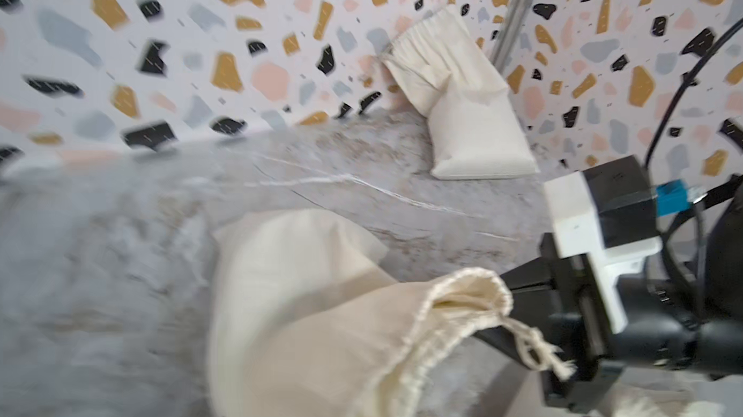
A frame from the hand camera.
What does the cloth bag located at (x=445, y=74) measure lengthwise? Answer in m.
=> About 0.275 m
Tell me the width of the cloth bag located at (x=445, y=74) in the real world. Answer in m.
=> About 0.141 m
Which is closest to the camera between the cloth bag located at (x=445, y=74) and the pale drawstring located at (x=530, y=340)?
=> The pale drawstring
